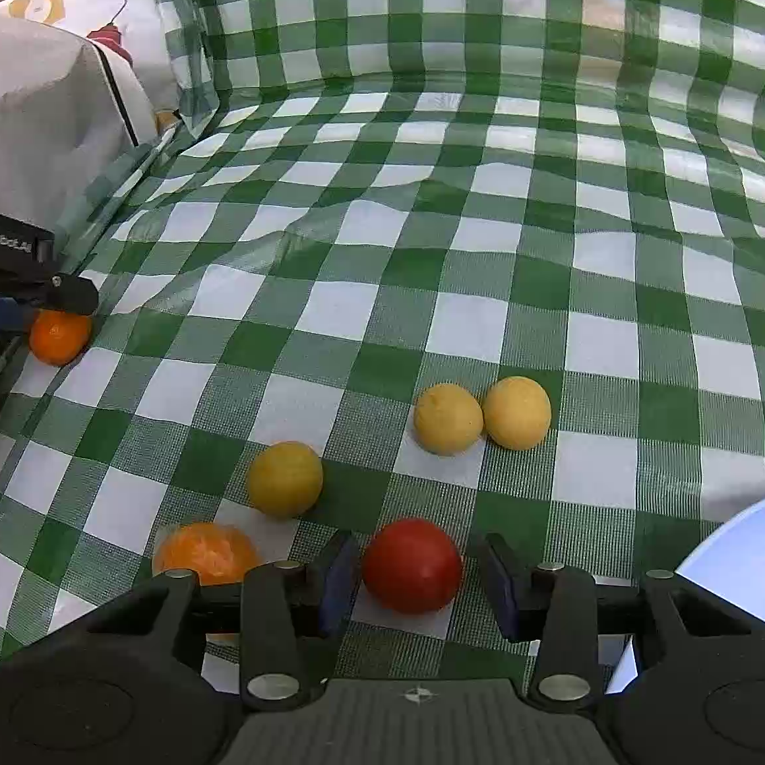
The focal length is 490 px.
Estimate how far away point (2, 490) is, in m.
0.18
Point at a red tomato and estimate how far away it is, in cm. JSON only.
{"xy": [411, 564], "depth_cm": 13.5}
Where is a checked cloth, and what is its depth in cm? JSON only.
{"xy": [674, 208], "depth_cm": 24.9}
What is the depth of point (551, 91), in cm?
31.7
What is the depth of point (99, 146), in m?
0.28
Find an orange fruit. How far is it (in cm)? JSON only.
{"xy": [59, 336], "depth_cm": 20.5}
